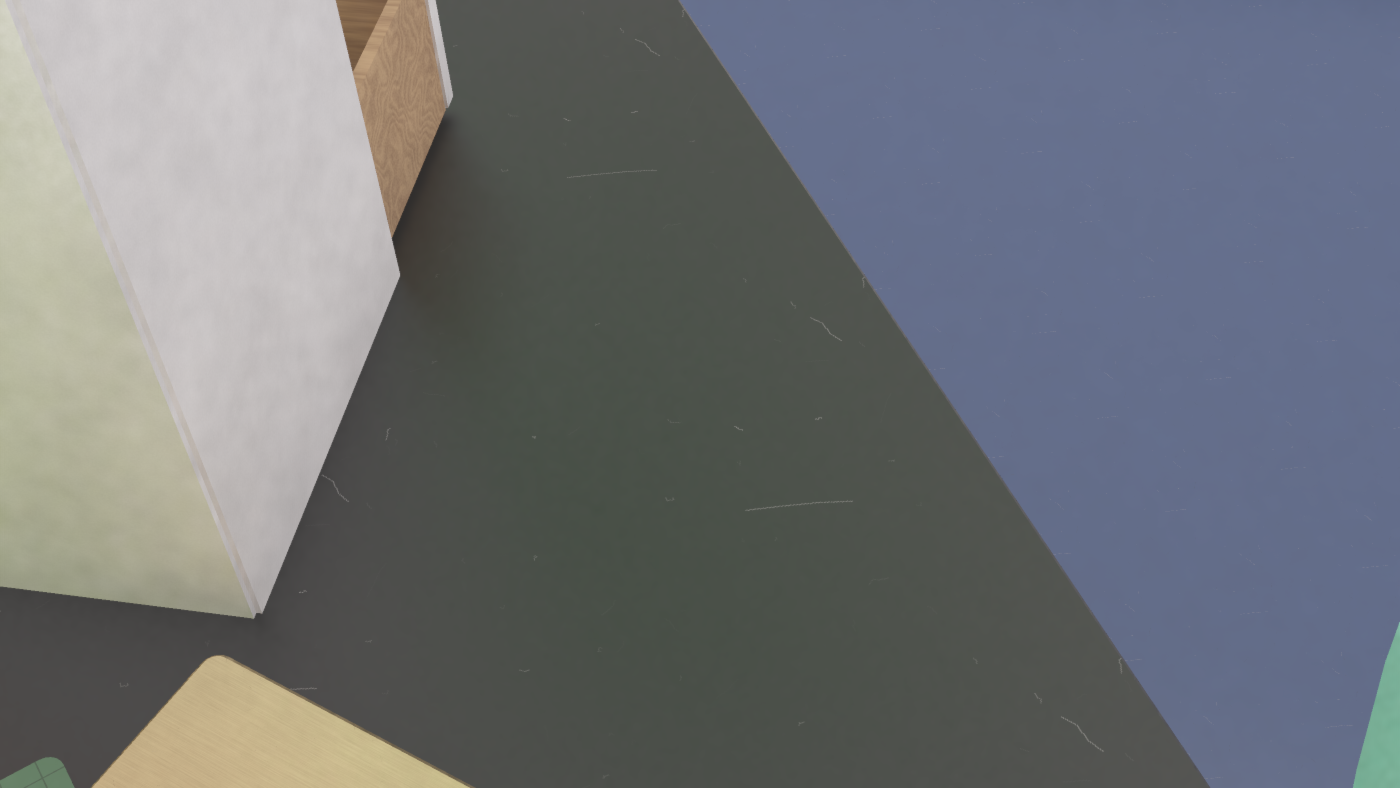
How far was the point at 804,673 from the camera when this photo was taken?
0.839 meters

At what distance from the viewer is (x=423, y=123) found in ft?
3.548

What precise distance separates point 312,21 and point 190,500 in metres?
0.241

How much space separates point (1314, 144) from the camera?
248.2 centimetres

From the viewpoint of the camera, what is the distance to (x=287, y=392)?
0.879 m

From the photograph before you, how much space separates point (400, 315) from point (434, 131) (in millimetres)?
152

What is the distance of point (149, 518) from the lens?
32.40 inches

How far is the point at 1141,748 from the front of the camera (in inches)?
31.68

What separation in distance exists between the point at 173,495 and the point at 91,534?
6.5cm

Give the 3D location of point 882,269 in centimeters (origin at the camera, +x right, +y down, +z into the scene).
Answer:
(24.3, -16.6, 235.3)

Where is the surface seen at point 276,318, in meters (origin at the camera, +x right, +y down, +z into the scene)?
(-0.205, -0.037, 0.855)

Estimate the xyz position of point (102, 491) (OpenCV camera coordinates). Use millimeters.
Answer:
(-275, 45, 813)

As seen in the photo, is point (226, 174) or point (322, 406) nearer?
point (226, 174)

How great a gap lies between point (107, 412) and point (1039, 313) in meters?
1.675

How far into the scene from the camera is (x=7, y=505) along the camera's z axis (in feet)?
2.743

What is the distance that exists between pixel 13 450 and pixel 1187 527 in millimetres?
1529

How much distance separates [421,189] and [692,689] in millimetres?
398

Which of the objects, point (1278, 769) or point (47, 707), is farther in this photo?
point (1278, 769)

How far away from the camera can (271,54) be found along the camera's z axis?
0.817 metres

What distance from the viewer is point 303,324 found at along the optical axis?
891 mm

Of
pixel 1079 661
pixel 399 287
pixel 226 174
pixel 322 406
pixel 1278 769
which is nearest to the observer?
pixel 226 174

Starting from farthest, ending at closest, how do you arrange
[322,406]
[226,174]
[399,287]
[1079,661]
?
[399,287] > [322,406] > [1079,661] > [226,174]

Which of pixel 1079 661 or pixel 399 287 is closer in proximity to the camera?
pixel 1079 661
